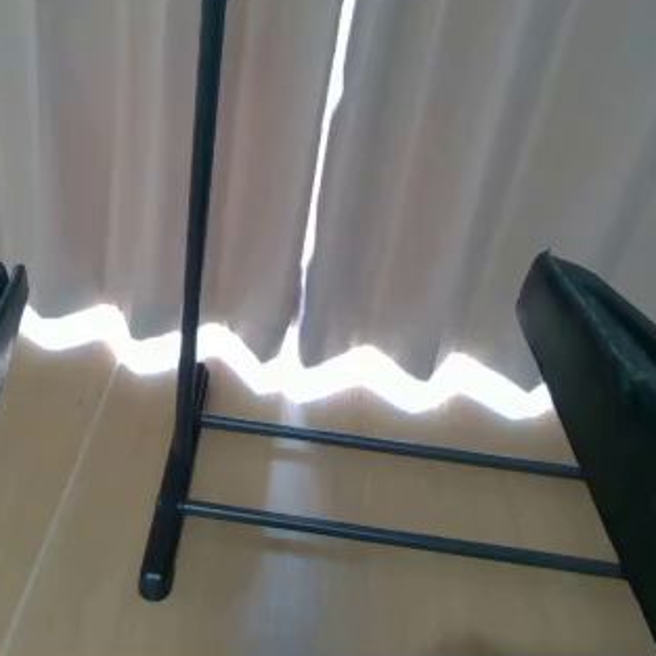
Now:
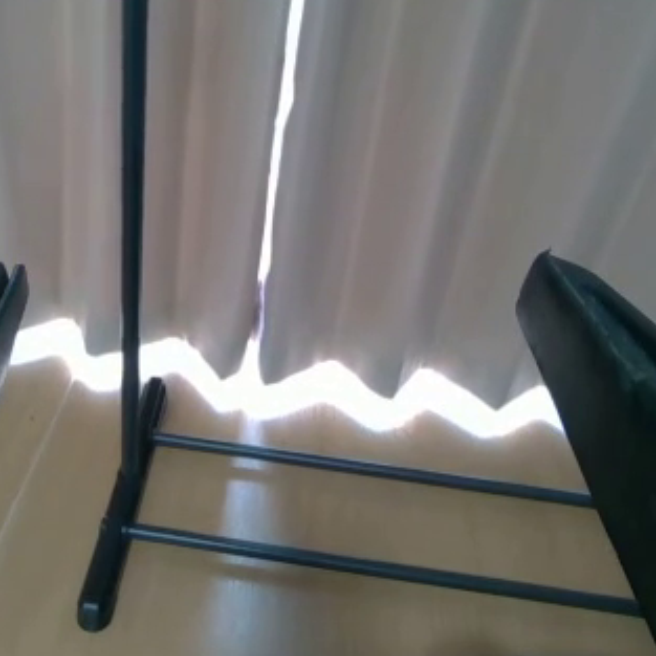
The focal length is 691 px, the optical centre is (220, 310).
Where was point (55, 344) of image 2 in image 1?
[99, 329]
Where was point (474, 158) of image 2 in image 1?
[513, 150]
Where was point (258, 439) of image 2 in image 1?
[299, 420]
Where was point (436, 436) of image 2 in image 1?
[470, 418]
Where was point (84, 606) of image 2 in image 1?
[147, 577]
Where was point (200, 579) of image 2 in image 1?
[251, 551]
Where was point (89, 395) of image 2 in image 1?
[134, 378]
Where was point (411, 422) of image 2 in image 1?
[445, 404]
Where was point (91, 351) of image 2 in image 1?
[135, 335]
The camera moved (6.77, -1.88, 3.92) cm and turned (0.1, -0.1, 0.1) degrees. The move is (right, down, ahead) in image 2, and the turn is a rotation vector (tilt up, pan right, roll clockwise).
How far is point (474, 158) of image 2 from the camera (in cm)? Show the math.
Match in image 1: (513, 150)
Lens distortion: small
With the camera's turn undone = (513, 150) rotated by (-0.1, 0.1, -0.1) degrees = (514, 151)
Parallax in x = 514 - 474 = 40 px
Pixels from centre = 514 - 220 = 294 px
Depth = (focal length * move right - pixels from centre * move ahead) / parallax = (691 * 6.77 - 294 * 3.92) / 40 = (4678.07 - 1152.48) / 40 = 3525.59 / 40 = 88.1 cm
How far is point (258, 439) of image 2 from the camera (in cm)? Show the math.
Match in image 1: (299, 420)
Lens distortion: small
With the camera's turn undone = (299, 420) rotated by (-0.1, 0.1, -0.1) degrees = (300, 421)
Parallax in x = 300 - 258 = 42 px
Pixels from centre = 300 - 220 = 80 px
Depth = (focal length * move right - pixels from centre * move ahead) / parallax = (691 * 6.77 - 80 * 3.92) / 42 = (4678.07 - 313.6) / 42 = 4364.47 / 42 = 103.9 cm
